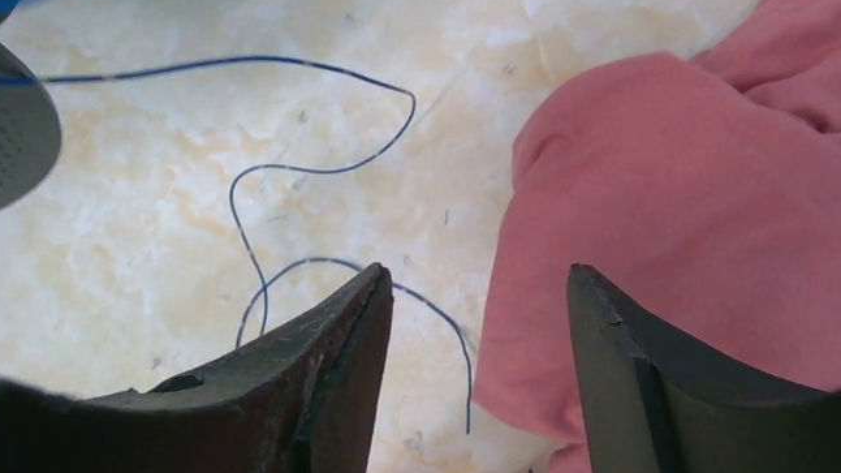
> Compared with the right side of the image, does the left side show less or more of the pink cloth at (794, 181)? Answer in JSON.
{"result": "less"}
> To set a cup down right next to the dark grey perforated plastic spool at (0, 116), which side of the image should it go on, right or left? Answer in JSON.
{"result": "left"}
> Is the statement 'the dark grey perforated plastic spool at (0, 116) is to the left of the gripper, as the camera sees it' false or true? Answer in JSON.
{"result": "true"}
